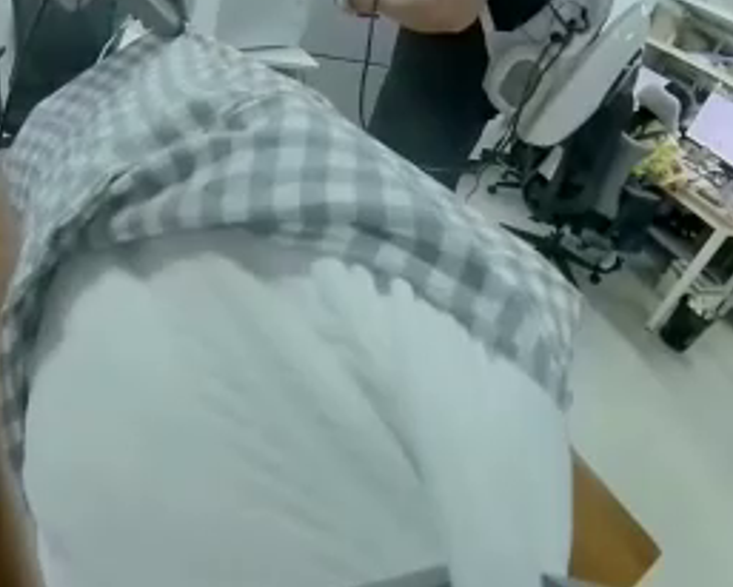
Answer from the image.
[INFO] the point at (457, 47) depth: 0.962 m.
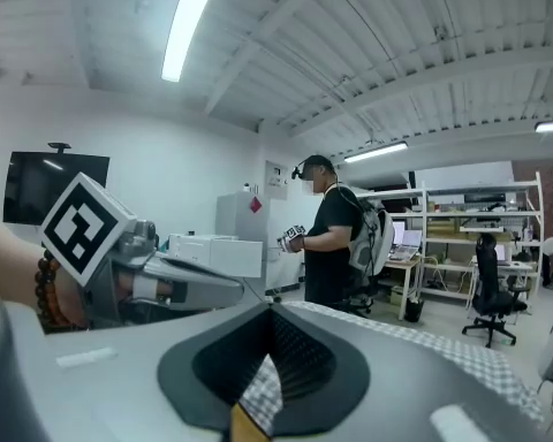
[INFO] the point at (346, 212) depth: 1.112 m.
